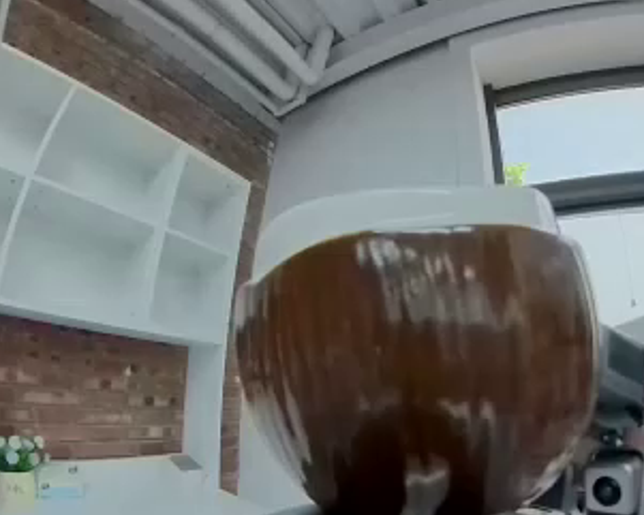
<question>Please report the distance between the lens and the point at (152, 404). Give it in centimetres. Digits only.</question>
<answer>115.8</answer>
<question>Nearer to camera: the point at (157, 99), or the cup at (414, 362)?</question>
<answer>cup at (414, 362)</answer>
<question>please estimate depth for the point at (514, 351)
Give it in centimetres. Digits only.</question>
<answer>5.9</answer>
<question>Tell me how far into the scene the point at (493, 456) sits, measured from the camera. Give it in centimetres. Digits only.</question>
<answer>5.8</answer>
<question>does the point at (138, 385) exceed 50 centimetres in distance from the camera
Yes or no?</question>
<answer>Yes</answer>
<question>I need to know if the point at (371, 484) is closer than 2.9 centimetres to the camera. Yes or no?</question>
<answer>No</answer>
